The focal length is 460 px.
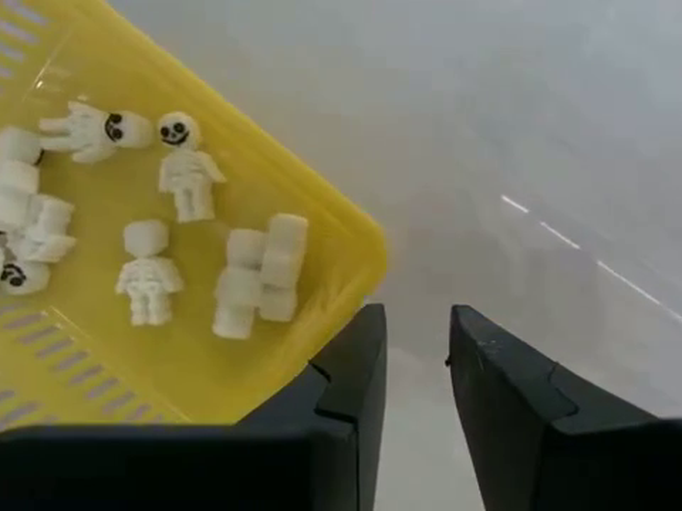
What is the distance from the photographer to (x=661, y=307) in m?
0.137

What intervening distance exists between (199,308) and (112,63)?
8.5 cm

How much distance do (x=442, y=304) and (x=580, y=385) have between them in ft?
0.276

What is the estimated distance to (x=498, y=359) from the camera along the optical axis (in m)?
0.076

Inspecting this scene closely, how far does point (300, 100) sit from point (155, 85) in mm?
46

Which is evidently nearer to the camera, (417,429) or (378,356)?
(378,356)

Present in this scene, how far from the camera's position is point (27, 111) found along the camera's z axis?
16.4 centimetres

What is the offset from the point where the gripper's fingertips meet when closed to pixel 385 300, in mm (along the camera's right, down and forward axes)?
(-6, -3, 46)

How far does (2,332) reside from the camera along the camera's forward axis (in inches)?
6.03

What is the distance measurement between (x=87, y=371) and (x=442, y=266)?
0.398 ft

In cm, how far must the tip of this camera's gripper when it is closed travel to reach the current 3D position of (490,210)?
5.7

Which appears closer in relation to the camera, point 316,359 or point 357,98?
point 316,359

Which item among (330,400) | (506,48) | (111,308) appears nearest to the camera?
(330,400)

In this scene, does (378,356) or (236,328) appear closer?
(378,356)

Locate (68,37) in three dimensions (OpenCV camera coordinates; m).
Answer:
(-0.089, -0.072, 0.159)

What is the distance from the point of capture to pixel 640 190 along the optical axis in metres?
0.136

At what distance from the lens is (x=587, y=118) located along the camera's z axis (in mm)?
138

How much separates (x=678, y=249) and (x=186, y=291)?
0.160 meters

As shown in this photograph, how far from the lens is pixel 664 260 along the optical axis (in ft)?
0.446

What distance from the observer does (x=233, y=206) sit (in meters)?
0.153

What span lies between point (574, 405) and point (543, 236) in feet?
0.303

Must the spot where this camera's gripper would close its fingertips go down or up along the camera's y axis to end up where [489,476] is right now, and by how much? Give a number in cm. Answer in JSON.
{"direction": "down", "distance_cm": 2.1}

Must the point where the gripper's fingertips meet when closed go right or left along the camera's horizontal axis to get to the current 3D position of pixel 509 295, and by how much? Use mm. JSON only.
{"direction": "right", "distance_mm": 34}

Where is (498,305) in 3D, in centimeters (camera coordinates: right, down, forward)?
(5.1, 1.6, 14.7)

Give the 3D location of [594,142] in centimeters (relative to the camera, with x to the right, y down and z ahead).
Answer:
(8.0, -3.6, 13.8)

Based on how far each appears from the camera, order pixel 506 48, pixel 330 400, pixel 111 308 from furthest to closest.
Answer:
1. pixel 111 308
2. pixel 506 48
3. pixel 330 400

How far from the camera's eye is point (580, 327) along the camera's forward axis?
142 millimetres
